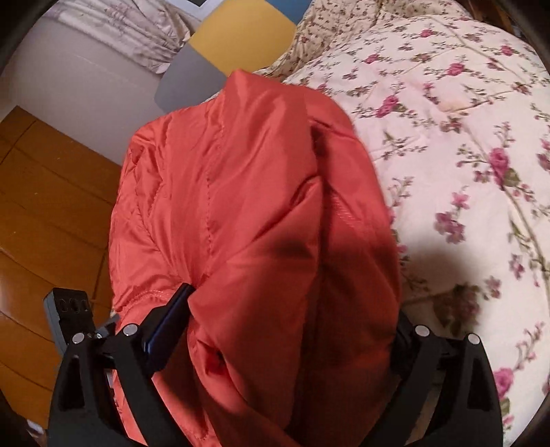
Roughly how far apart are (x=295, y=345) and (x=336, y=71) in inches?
12.18

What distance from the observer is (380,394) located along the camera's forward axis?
0.219 feet

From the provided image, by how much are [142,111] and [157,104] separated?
0.437m

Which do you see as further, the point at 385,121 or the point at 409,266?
the point at 385,121

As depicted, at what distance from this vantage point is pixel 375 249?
9.1 centimetres

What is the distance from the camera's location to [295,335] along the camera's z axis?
0.078 metres

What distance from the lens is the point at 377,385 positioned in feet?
0.221

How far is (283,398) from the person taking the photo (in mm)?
68

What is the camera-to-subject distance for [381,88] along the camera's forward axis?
0.511 ft

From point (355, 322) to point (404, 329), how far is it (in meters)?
0.023

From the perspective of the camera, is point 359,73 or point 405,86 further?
point 359,73

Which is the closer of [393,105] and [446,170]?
[446,170]

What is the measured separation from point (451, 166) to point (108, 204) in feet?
6.376

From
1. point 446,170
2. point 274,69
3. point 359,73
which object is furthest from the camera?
point 274,69

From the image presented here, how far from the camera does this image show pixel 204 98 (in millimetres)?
838

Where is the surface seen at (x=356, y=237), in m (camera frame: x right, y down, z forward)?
(0.038, 0.003, 0.094)

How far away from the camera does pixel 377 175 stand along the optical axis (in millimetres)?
131

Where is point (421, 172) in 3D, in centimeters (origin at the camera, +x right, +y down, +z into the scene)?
(9.4, -3.8, 10.8)

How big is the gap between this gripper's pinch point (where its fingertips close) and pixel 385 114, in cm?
16.6

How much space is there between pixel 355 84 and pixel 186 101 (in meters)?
0.993

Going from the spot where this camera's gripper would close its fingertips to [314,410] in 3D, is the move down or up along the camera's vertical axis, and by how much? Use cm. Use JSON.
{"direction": "down", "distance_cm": 4.6}

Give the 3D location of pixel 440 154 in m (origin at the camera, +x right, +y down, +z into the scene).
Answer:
(0.108, -0.050, 0.101)

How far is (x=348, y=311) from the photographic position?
8.2 cm

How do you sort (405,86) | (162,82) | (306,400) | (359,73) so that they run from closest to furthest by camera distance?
(306,400), (405,86), (359,73), (162,82)

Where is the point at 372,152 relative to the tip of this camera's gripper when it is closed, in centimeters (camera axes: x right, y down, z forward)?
(7.3, -9.7, 1.2)

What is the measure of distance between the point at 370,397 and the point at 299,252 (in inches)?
3.01

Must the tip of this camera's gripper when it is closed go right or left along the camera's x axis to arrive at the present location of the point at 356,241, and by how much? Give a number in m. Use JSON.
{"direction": "right", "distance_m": 0.037}
